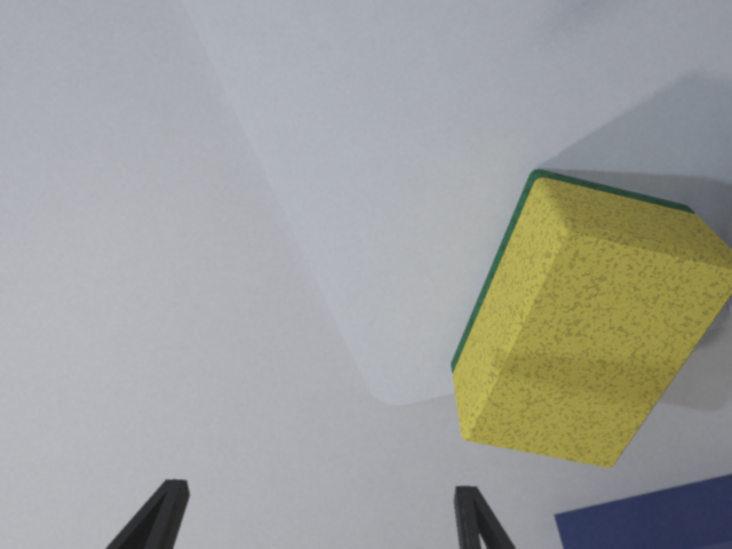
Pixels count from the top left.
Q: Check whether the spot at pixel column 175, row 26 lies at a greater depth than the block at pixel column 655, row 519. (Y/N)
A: N
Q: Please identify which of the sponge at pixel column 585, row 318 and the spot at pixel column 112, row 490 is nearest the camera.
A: sponge at pixel column 585, row 318
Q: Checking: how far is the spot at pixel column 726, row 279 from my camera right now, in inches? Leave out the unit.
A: 6.5
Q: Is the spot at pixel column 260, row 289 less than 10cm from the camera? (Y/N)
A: N
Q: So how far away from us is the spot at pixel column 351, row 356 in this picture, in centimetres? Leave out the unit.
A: 23.9
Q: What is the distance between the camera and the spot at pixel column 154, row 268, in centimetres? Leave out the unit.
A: 21.9
